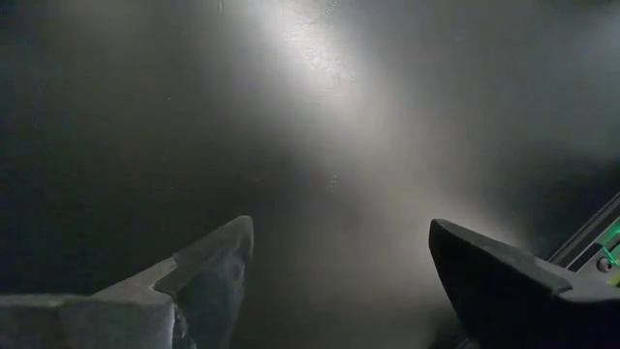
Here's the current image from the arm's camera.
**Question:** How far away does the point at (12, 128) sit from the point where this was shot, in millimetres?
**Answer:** 169

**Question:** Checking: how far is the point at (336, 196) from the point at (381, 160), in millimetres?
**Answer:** 36

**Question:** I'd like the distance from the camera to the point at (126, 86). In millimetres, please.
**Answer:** 175

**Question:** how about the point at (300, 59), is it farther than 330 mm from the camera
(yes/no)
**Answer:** No

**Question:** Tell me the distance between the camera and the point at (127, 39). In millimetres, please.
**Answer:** 174

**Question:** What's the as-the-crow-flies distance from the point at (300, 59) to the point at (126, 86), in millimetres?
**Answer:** 100

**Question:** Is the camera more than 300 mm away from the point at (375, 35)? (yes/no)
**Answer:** No

